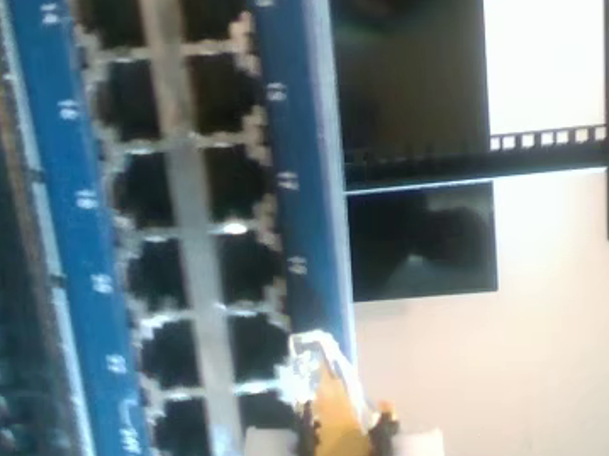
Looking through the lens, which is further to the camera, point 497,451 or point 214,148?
point 497,451

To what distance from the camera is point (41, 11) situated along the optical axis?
0.15m

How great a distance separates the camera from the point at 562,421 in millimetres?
3107

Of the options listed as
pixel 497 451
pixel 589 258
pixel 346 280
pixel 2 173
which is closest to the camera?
pixel 2 173

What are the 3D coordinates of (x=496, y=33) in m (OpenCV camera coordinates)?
(0.479, -0.488, 2.568)

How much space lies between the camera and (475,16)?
243.4 cm

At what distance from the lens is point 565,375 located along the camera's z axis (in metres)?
3.03

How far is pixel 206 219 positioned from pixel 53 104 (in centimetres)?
2.9

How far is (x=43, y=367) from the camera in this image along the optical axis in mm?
161

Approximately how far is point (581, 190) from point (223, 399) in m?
2.72

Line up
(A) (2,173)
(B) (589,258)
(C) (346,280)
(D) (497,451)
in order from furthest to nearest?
1. (D) (497,451)
2. (B) (589,258)
3. (C) (346,280)
4. (A) (2,173)

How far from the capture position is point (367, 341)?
2948 mm

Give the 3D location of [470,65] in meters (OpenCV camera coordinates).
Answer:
(0.400, -0.393, 2.477)

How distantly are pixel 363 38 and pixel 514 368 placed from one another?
1138 mm

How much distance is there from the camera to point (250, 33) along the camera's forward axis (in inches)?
6.14

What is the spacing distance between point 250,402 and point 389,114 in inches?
93.15

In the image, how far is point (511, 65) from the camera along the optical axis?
2602 mm

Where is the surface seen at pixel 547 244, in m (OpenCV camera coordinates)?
(0.674, 0.047, 2.845)

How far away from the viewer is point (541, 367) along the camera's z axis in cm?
301.1

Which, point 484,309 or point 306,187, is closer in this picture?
point 306,187

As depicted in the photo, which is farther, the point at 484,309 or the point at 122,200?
the point at 484,309

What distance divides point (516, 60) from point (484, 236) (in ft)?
1.55

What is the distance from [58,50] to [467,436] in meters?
3.07
